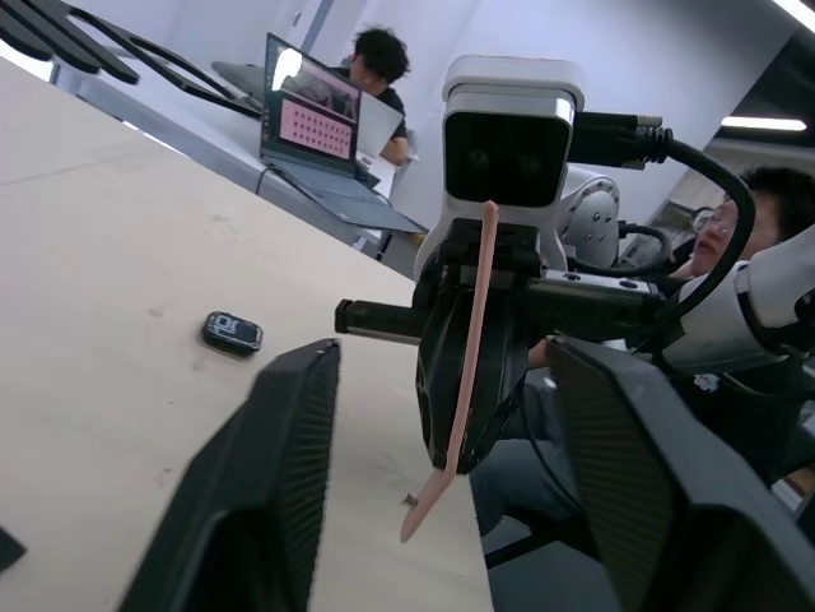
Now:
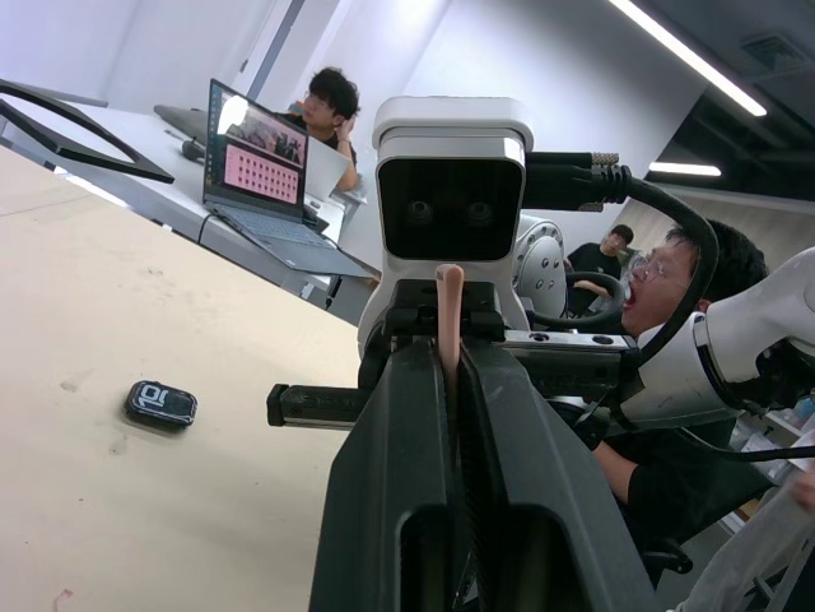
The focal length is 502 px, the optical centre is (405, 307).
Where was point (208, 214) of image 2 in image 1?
[265, 168]
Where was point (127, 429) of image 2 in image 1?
[205, 351]
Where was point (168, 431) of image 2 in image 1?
[239, 355]
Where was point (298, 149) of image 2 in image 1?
[351, 104]
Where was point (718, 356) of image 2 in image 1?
[758, 302]
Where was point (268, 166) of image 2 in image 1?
[321, 121]
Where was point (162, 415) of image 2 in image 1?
[234, 340]
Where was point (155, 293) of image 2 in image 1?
[222, 238]
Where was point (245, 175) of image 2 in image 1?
[299, 130]
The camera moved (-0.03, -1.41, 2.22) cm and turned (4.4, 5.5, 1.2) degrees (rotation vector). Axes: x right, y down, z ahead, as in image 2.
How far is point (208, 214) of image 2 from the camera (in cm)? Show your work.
Same point in image 1: (265, 168)
Lens distortion: small
With the camera's turn undone = (265, 168) rotated by (-4.4, -5.5, -1.2) degrees = (212, 208)
Shift in y = 208 − 214 = -6 px, too small to triangulate
Estimated depth ≈ 89.3 cm
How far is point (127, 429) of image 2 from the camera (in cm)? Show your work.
Same point in image 1: (205, 351)
Lens distortion: small
With the camera's turn undone = (205, 351) rotated by (-4.4, -5.5, -1.2) degrees = (146, 398)
Shift in y = 398 − 429 = -31 px
Pixels from centre = 398 − 307 = 91 px
Depth = (focal length × move down − pixels from centre × move ahead) ÷ shift = (502 × (-1.41) − 91 × 2.22) ÷ (-31) = (-707.82 − 202.02) ÷ (-31) = -909.84 ÷ (-31) = 29.3 cm
